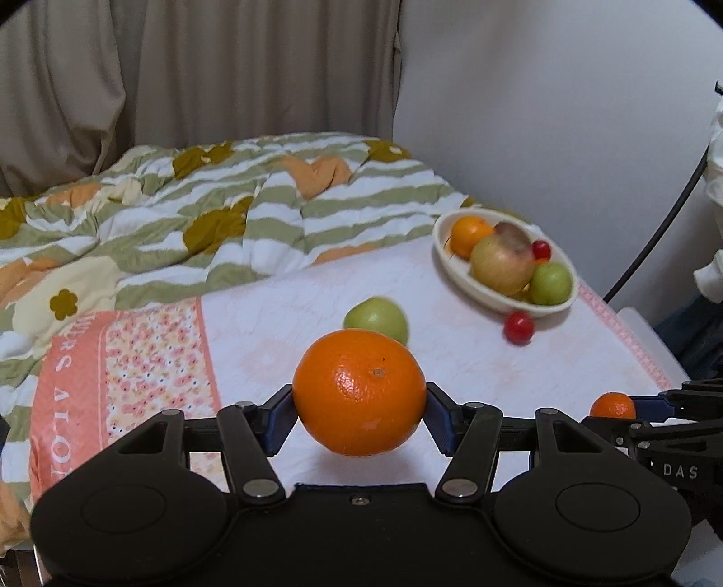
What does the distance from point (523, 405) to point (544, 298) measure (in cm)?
12.7

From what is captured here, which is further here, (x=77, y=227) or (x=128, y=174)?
(x=128, y=174)

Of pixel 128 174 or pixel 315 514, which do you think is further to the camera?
pixel 128 174

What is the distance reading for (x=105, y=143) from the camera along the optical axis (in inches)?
32.21

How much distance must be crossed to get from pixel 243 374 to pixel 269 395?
0.101ft

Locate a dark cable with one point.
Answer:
(656,236)

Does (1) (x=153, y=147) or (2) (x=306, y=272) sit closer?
(2) (x=306, y=272)

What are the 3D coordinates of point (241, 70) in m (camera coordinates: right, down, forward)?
(-0.455, -0.934, 0.978)

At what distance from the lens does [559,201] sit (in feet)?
2.63

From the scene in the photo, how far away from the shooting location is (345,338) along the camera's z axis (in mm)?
137

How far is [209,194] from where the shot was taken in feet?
2.58

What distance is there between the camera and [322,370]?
0.13 metres

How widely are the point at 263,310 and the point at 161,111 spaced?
1.18m

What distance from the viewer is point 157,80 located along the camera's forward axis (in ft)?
2.72

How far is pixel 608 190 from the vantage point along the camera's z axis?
65.0 cm

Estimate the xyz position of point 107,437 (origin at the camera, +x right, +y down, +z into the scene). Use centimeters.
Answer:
(-20.9, 10.0, 20.7)

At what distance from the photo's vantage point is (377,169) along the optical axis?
971mm

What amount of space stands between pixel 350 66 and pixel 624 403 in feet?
4.96
